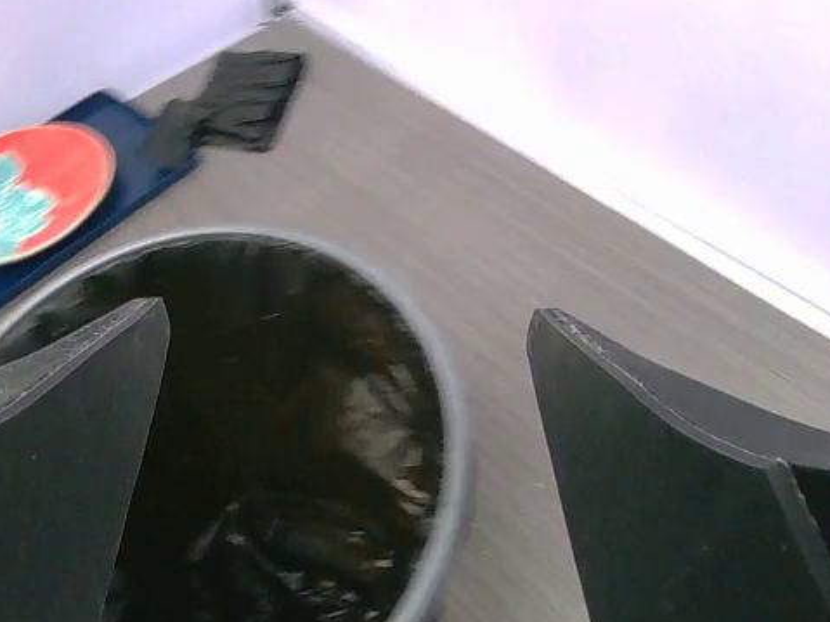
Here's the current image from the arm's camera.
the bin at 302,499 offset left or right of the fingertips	left: 3 centimetres
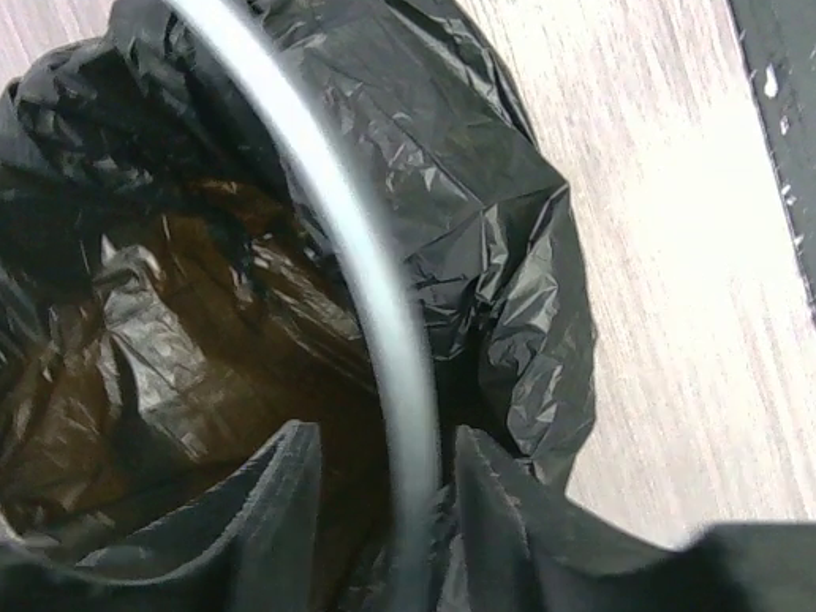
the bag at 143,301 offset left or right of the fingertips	left: 13 centimetres
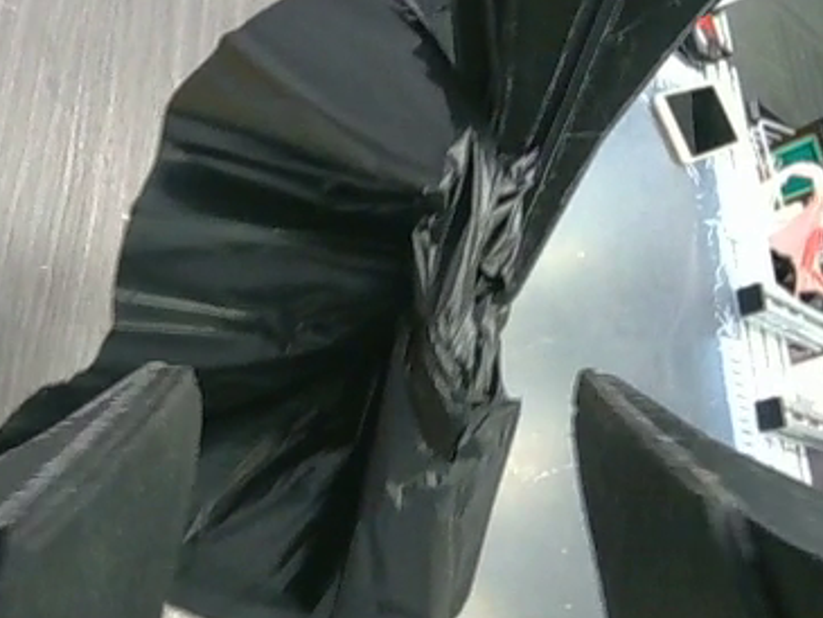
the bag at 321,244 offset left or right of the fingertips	left: 1 centimetre
